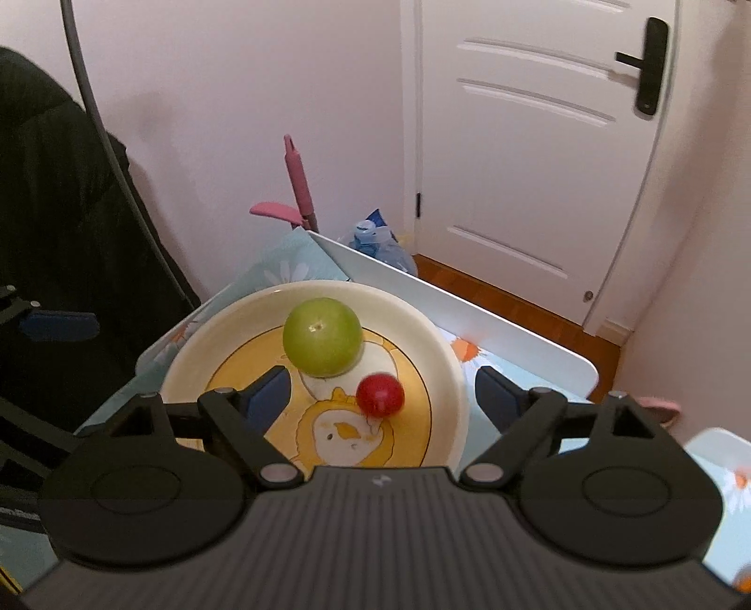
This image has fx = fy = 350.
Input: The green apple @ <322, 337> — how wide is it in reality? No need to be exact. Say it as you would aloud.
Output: five centimetres
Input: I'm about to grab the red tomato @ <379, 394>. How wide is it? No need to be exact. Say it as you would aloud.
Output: three centimetres
